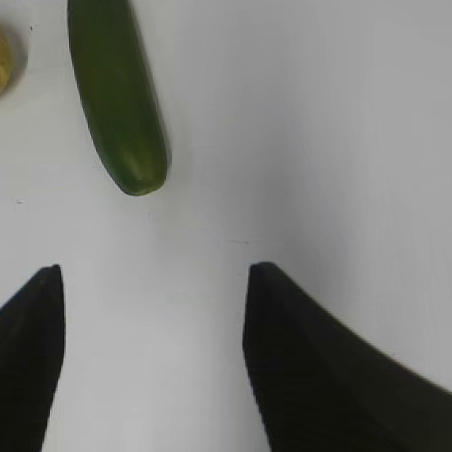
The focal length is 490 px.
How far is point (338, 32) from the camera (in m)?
0.36
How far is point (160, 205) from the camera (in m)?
0.34
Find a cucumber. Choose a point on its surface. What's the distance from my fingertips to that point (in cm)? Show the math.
Where the fingertips would meet: pixel (153, 296), depth ≈ 12.1 cm
Cucumber: pixel (108, 59), depth ≈ 33.1 cm
Ahead = object depth - fingertip depth = 33.1 - 12.1 = 21.0 cm
Right of the fingertips ≈ -3.2 cm
Down from the fingertips ≈ -11.6 cm
Straight-line distance = √(ahead² + right² + down²) = √(21.0² + (-3.2)² + (-11.6)²) = 24.2 cm
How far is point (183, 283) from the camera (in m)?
0.33
